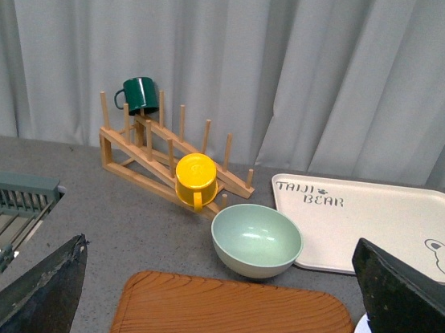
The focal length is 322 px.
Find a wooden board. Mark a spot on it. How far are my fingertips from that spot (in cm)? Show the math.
Where the fingertips would meet: pixel (220, 247), depth ≈ 10.2 cm
Wooden board: pixel (223, 328), depth ≈ 39.6 cm
Ahead = object depth − fingertip depth = 39.6 − 10.2 = 29.4 cm
Right of the fingertips ≈ 3.4 cm
Down from the fingertips ≈ 15.5 cm
Distance = √(ahead² + right² + down²) = √(29.4² + 3.4² + 15.5²) = 33.4 cm
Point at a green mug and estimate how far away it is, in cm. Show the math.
Position in the image: (140, 93)
Edge pixels: (135, 78), (137, 114)
Size in the image = √((137 − 135)² + (114 − 78)²) = 36 px
Real size ≈ 7.7 cm
Distance = focal length × real size ÷ size in the image = 322 × 7.7 ÷ 36 = 68.9 cm
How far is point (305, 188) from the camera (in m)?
0.698
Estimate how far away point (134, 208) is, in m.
0.606
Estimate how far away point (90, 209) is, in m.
0.597
